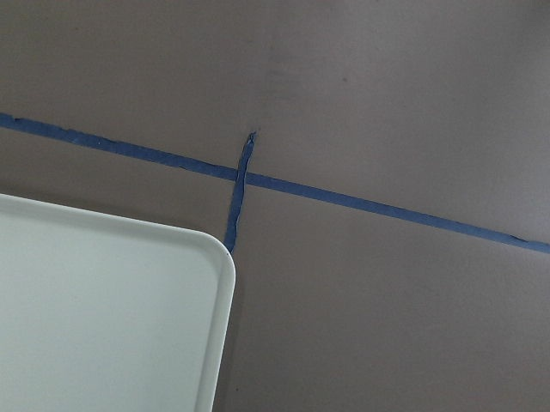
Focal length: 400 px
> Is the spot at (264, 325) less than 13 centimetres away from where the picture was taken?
no
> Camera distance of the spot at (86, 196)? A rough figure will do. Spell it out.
twenty-nine centimetres
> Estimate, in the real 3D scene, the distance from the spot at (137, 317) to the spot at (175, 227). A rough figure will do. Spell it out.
seven centimetres
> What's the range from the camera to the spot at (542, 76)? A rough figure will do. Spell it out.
forty-five centimetres
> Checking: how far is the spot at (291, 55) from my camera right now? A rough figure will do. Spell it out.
thirty-five centimetres
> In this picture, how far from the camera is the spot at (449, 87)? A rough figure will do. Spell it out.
forty centimetres
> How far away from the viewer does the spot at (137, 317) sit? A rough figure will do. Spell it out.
twenty-nine centimetres
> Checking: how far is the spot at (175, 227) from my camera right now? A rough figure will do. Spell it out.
thirty centimetres
